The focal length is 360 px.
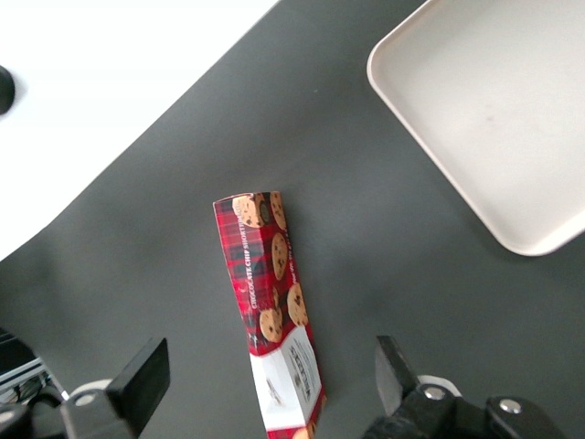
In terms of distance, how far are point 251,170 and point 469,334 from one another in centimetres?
28.9

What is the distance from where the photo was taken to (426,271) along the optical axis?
370 millimetres

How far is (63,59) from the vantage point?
0.43 m

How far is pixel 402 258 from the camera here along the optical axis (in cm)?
37.3

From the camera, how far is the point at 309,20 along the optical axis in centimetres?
37.1

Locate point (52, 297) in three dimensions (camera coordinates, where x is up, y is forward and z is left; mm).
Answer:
(-95, 456, 314)

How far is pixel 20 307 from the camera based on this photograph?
46.7 centimetres

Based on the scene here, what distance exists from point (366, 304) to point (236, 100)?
10.44 inches

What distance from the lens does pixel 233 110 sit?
39.4 centimetres

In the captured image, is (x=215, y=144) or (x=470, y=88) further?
(x=215, y=144)

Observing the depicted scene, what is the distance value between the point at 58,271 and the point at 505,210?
52.5cm

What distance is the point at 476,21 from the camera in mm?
340

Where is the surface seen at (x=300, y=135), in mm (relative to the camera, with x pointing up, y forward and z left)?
(95, 383, -6)

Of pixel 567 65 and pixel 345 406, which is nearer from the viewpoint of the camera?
pixel 567 65

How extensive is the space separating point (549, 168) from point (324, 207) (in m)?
0.22

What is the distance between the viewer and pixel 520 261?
0.35 m

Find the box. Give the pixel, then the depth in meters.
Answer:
(270, 303), 0.317 meters
